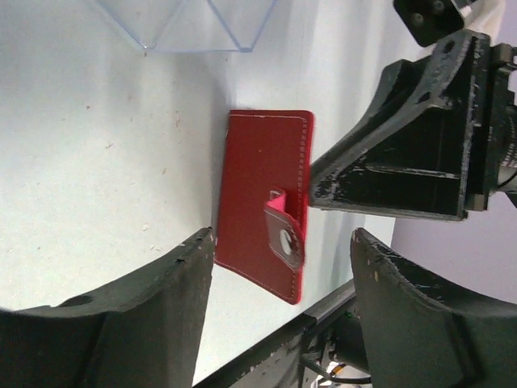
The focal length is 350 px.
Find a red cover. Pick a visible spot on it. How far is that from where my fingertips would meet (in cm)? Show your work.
Where the fingertips would meet: pixel (283, 239), depth ~ 14.9 cm
Red cover: pixel (266, 169), depth ~ 20.0 cm
Ahead = object depth - fingertip depth = 20.0 - 14.9 = 5.1 cm
Right of the fingertips ~ -1.0 cm
Down from the fingertips ~ -3.3 cm
Distance = sqrt(ahead**2 + right**2 + down**2) = sqrt(5.1**2 + (-1.0)**2 + (-3.3)**2) = 6.2 cm
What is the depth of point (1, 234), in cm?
13.4
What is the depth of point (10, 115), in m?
0.130
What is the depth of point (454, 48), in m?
0.184
